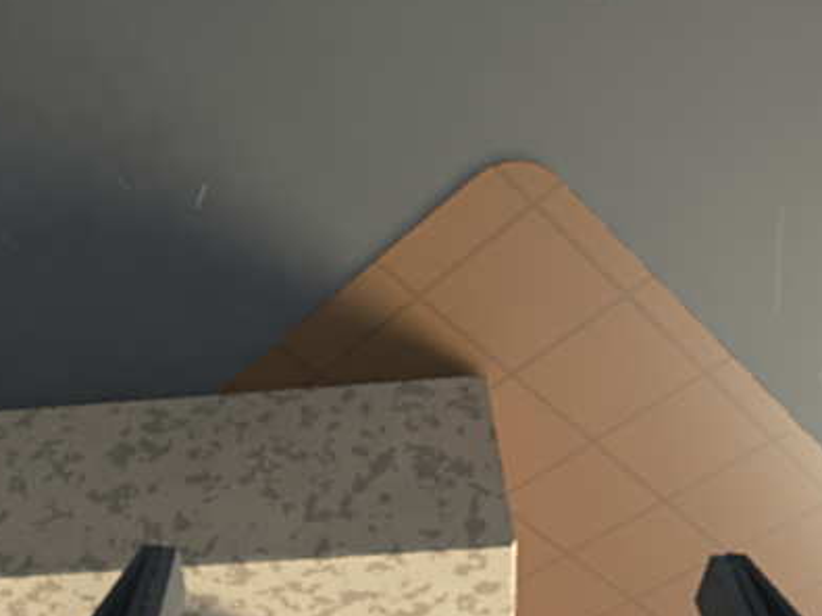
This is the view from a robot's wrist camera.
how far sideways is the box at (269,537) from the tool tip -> 2.9 centimetres left
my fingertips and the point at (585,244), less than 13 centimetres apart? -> yes
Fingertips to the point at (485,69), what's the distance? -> 8.1 centimetres
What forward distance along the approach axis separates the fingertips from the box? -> 1.5 centimetres
